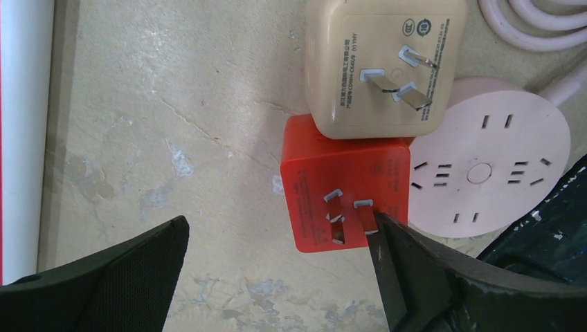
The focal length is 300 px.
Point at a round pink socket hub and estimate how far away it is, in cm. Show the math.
Location: (490, 160)
Endpoints: (434, 234), (532, 94)
Apparent size = √((532 − 434)² + (234 − 94)²) = 171 px
Real size ≈ 9.8 cm
Distance = focal length × real size ÷ apparent size = 300 × 9.8 ÷ 171 = 17.2 cm
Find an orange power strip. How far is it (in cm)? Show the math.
Location: (345, 176)
Endpoints: (283, 183), (408, 183)
Apparent size = 408 − 283 = 125 px
Real size ≈ 5.8 cm
Distance = focal length × real size ÷ apparent size = 300 × 5.8 ÷ 125 = 13.9 cm
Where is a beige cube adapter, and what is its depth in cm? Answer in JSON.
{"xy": [384, 43], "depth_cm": 10.9}
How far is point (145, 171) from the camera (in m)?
0.203
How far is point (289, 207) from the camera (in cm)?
14.6
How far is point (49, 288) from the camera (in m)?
0.064
